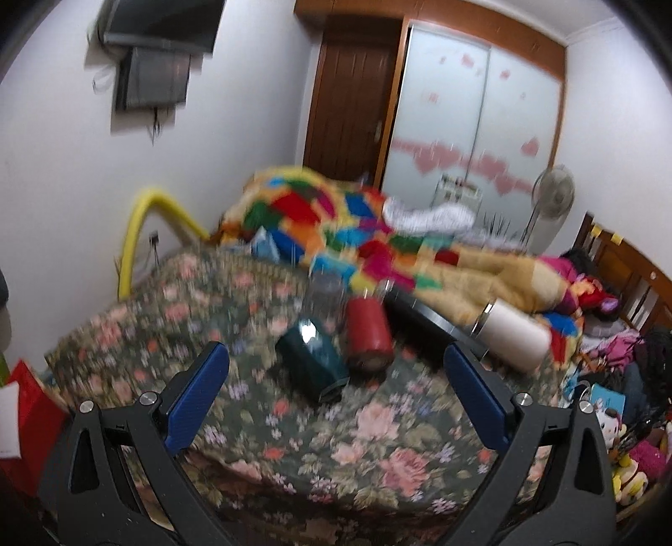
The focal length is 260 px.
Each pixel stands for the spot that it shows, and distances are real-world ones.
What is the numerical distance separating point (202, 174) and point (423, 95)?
1.79 m

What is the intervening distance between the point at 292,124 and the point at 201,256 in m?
2.35

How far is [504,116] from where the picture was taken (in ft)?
5.08

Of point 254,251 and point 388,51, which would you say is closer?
point 254,251

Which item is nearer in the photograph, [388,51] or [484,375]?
[484,375]

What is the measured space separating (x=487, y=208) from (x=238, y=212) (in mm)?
2026

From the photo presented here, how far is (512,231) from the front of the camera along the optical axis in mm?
1954

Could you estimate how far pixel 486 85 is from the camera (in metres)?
1.46

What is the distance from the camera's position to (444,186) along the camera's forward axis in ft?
5.66

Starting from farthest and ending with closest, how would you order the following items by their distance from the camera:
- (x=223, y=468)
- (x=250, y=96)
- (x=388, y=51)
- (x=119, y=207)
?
(x=388, y=51), (x=250, y=96), (x=119, y=207), (x=223, y=468)

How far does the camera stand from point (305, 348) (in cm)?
29.1

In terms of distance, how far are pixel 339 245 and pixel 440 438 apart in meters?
0.69

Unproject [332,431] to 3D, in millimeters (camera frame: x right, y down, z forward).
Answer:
(-6, 188, 261)

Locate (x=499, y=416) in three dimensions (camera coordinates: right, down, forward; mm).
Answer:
(53, 48, 62)

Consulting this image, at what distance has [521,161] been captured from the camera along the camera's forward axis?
5.485ft

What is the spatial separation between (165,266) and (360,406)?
57.5 cm

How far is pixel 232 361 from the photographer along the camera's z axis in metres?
0.32

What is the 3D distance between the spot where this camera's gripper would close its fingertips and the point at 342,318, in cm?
27.3

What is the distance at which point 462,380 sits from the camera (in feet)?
0.30

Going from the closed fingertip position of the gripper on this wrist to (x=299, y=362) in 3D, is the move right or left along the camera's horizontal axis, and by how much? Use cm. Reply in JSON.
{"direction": "left", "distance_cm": 4.4}

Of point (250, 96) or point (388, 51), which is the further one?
point (388, 51)

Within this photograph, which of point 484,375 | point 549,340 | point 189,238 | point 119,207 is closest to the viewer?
point 484,375

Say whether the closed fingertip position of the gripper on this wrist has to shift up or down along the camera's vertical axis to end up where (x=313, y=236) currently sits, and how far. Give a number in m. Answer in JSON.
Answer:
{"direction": "up", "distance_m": 0.139}

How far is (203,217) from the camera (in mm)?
1542

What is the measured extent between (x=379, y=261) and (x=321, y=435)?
1.737 feet

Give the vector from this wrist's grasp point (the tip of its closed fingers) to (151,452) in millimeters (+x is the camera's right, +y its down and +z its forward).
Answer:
(-50, 14, -88)

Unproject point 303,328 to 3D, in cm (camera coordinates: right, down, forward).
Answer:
(-4.0, 7.0, 30.8)
